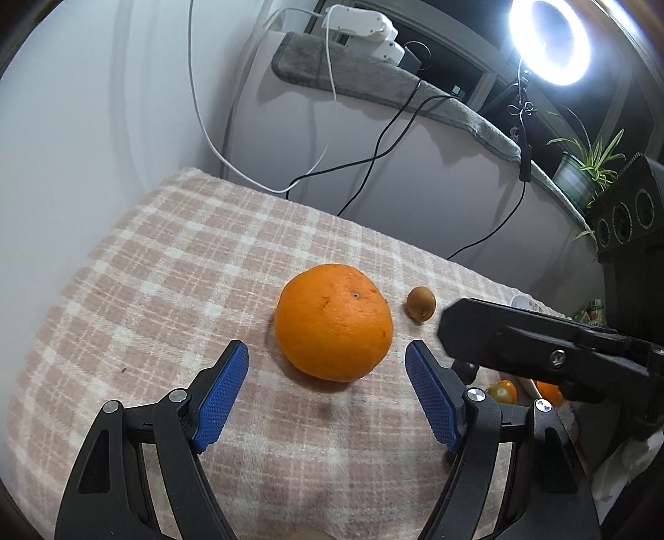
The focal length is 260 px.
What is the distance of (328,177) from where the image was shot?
41.2 centimetres

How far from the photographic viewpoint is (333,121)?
1.119 feet

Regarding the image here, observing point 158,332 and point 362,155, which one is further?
point 362,155

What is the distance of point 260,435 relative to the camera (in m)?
0.116

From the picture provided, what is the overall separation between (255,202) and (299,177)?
0.177 meters

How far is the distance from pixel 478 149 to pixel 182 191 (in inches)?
17.25

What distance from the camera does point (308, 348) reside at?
0.127 meters

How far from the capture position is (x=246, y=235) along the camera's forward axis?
0.215 metres

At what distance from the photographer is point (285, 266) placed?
20.6 centimetres

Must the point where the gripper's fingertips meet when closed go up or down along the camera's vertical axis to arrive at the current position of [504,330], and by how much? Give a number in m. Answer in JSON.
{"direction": "up", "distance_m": 0.020}

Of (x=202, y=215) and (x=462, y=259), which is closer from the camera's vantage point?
(x=202, y=215)

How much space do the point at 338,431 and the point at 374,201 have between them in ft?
1.269

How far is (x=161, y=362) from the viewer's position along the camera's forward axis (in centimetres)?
12.0

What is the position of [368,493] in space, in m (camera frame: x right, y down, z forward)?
(0.024, 0.126, 0.107)

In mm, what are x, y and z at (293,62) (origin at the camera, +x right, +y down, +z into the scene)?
(-47, -302, 264)

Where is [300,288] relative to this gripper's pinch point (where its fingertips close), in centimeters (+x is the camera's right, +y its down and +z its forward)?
(-1.3, -2.8, 0.2)

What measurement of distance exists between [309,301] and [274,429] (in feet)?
0.247

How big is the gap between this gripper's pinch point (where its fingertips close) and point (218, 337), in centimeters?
6.9

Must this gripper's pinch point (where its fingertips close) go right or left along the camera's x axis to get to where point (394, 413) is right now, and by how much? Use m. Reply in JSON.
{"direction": "right", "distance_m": 0.046}

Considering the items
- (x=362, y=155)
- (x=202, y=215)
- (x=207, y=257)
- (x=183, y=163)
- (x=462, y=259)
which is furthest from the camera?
(x=462, y=259)

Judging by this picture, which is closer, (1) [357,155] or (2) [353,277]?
(2) [353,277]

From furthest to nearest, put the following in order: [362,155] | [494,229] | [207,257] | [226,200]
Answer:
[494,229], [362,155], [226,200], [207,257]

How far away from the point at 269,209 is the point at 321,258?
0.254 ft

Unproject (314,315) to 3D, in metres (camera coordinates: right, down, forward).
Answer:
(-0.006, 0.019, 0.126)

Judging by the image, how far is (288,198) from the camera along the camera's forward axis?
0.443 metres

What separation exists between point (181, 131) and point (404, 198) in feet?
1.202

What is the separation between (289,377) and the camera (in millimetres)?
146
